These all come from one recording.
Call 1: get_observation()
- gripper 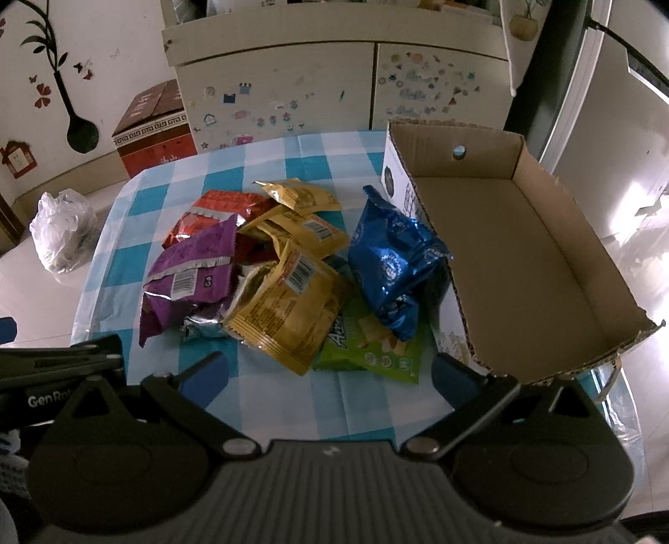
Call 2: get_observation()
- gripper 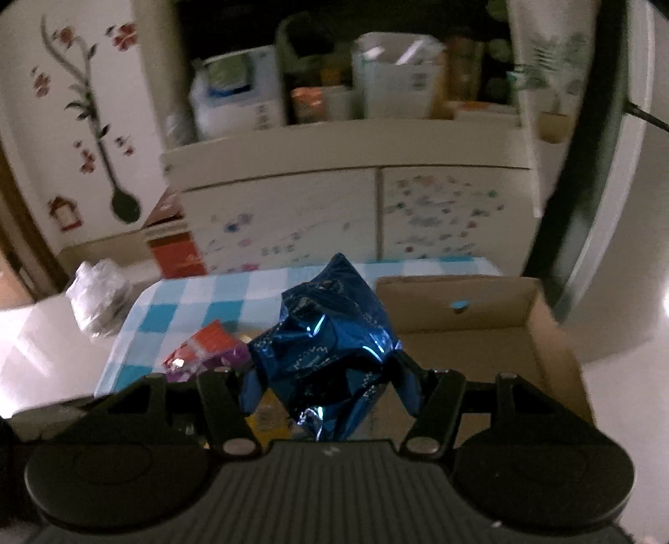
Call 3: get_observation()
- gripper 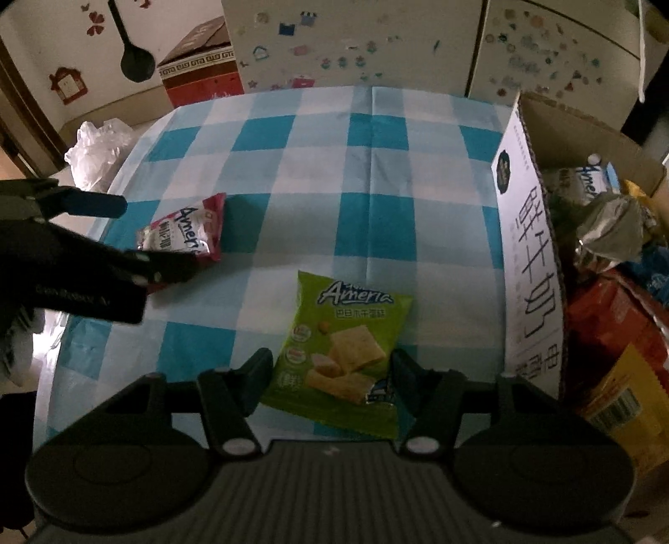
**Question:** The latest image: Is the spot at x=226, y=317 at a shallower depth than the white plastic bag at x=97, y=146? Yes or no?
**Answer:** Yes.

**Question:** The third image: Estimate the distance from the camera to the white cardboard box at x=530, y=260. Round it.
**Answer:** 15 centimeters.

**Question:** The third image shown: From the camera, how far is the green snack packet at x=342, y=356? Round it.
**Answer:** 14 centimeters.

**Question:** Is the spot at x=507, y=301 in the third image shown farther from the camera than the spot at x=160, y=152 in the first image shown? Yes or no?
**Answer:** No.

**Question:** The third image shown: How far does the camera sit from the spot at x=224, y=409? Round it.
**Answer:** 7 centimeters.

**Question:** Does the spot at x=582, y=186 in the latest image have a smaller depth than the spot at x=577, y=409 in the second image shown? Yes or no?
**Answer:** Yes.

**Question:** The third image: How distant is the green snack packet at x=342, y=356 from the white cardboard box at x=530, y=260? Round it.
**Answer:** 12 centimeters.

